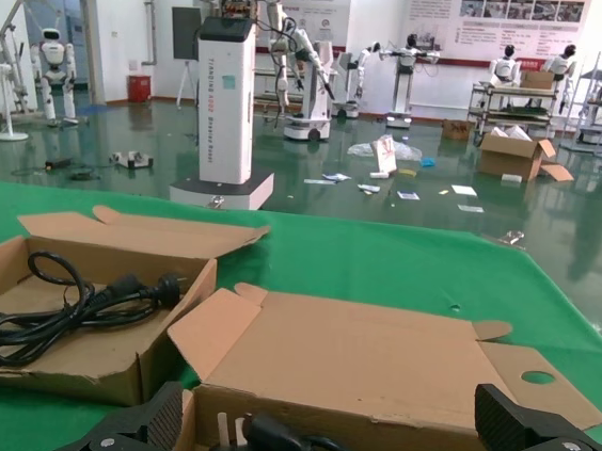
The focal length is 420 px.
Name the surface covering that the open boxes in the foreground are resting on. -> A green cloth-like covering
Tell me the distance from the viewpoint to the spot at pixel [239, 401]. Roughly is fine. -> 29cm
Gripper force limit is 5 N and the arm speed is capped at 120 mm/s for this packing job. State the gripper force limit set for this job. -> 5 N
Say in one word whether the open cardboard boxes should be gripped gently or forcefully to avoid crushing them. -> Gently
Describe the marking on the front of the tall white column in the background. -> Dark vertical lettering
